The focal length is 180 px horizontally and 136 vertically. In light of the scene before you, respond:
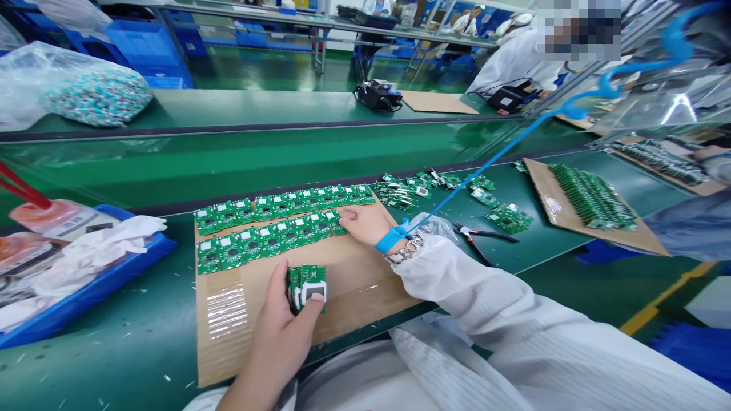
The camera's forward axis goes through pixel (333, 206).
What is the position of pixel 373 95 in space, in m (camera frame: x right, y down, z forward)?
(0.161, -0.599, 0.734)

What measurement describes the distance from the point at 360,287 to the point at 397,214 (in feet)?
0.78

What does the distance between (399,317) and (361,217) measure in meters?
0.22

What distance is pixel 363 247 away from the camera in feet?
1.05

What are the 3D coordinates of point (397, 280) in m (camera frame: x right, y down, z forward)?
(0.105, 0.161, 0.296)

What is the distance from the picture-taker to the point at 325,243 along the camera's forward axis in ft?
1.04

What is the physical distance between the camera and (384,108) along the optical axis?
2.377 ft

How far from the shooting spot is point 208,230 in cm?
30.9

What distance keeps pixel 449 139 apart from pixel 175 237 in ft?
6.18

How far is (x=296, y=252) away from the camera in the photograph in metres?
0.30

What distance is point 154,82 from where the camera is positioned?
1.03 m

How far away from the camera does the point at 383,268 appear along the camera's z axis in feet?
0.99

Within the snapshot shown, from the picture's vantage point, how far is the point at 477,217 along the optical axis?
0.45 meters

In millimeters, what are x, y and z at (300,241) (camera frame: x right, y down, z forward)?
(-56, 81, 313)

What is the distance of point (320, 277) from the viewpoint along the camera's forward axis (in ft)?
0.74
